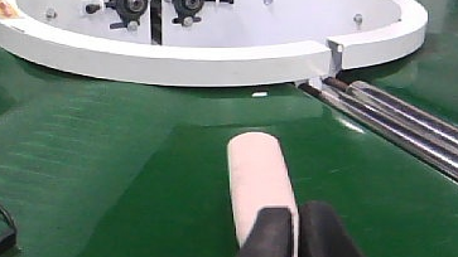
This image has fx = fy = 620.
Give the lateral move that would center the gripper on the broom located at (260, 171). 1.7 cm left
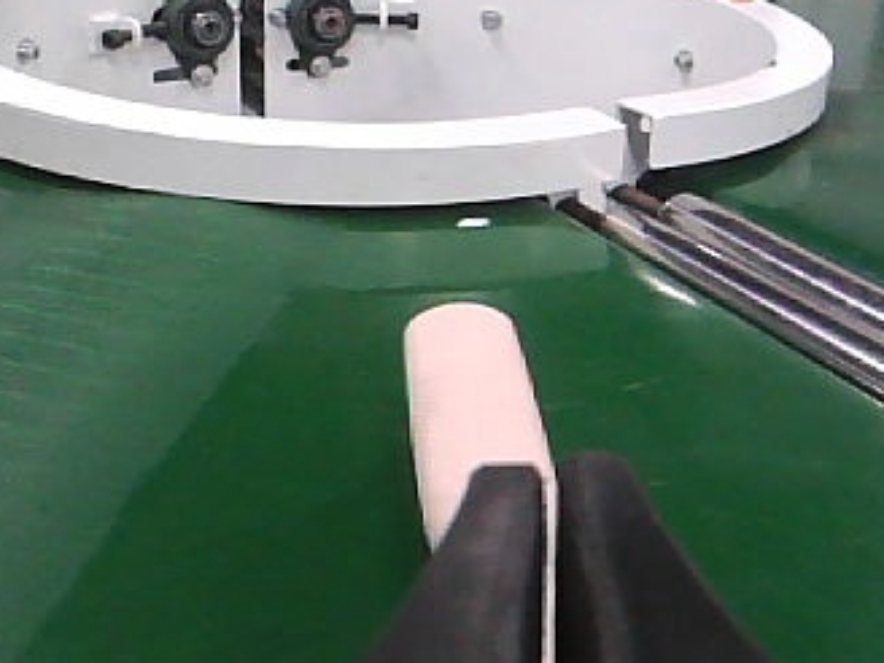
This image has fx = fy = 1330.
Give the lateral move that would center the gripper on the broom located at (478, 400). 1.6 cm left
